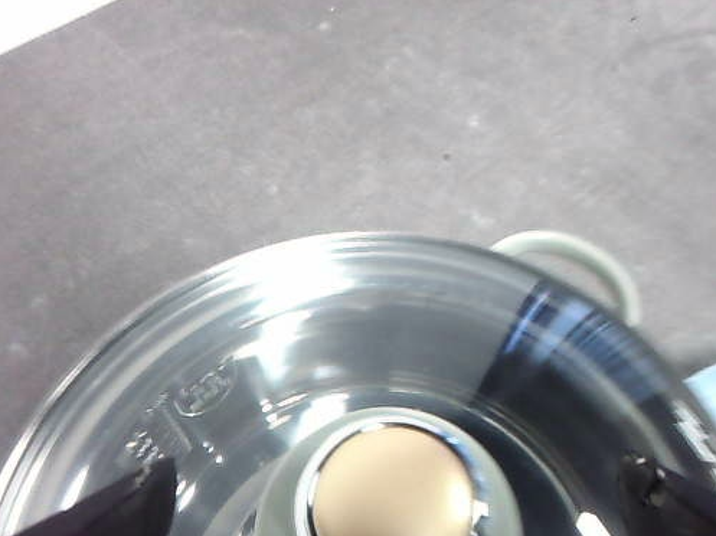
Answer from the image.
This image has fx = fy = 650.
Question: Determine how far the end effector tips are from the lid at 396,418.
Answer: About 35 millimeters

